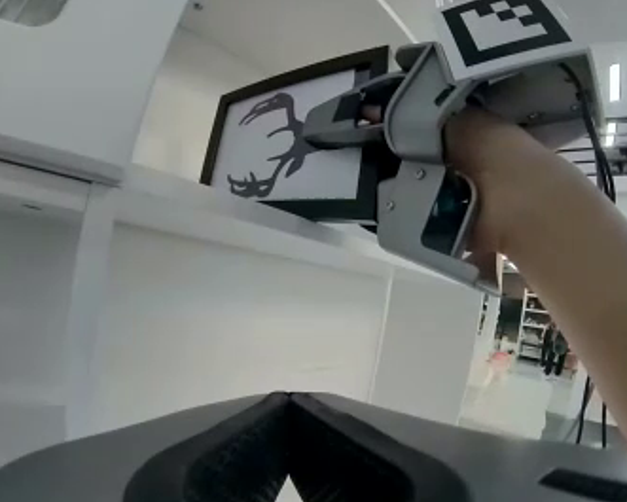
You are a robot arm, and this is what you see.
Depth to the antler drawing, please.
24.4cm
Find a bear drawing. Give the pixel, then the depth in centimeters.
can't see any bear drawing
What's the as-the-crow-flies distance from pixel x=519, y=118 to pixel x=48, y=343?
48.5cm
How far off is pixel x=518, y=328 from whoever took this picture?
532.0cm
